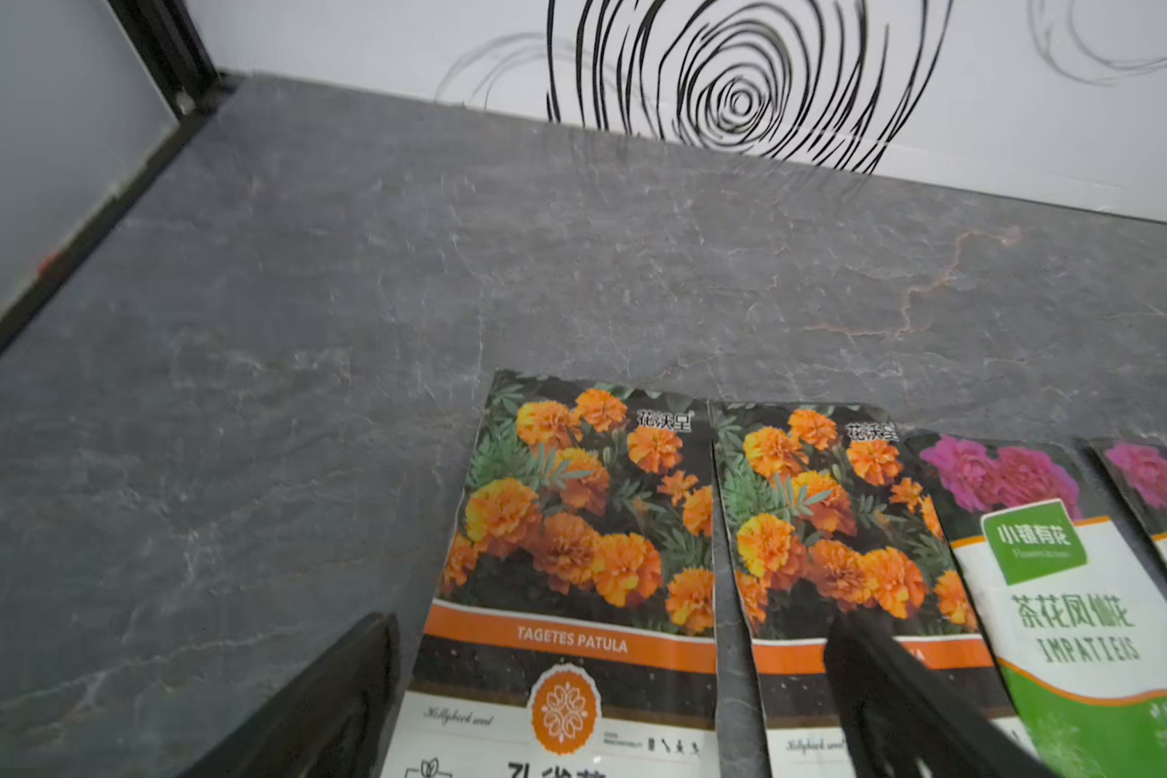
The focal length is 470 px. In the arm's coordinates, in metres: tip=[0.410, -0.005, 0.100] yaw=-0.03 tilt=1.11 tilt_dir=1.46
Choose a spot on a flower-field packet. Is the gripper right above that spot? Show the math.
Flower-field packet: at (567, 654)
Where the gripper would land: (567, 675)
Gap right in the image ≈ -0.001 m
Gap up in the image ≈ 0.006 m
Image right, in the arm's axes = (cos(yaw), sin(yaw)) = (cos(-0.03), sin(-0.03)) = (1.000, -0.030)
Image up, in the arm's axes = (-sin(yaw), cos(yaw)) = (0.030, 1.000)
Move = gap right * image right + gap up * image up = -0.001 * (1.000, -0.030) + 0.006 * (0.030, 1.000) = (-0.001, 0.006) m
Target = tip + move = (0.410, -0.005) + (-0.001, 0.006) = (0.409, 0.001) m
Length of the move = sqrt((-0.001)^2 + 0.006^2) = 0.006 m
Lined up (within 0.02 m)? 0.006 < 0.02, so yes
